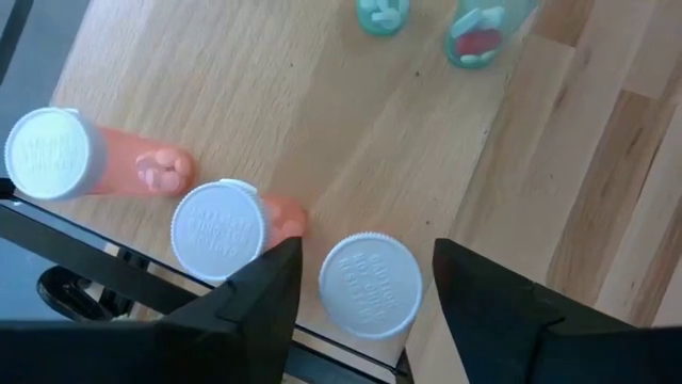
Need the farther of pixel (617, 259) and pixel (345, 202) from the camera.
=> Pixel (617, 259)
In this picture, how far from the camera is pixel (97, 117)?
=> 0.158 metres
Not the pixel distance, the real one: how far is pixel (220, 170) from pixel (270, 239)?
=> 0.072 metres
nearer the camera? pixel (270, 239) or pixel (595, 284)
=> Pixel (270, 239)
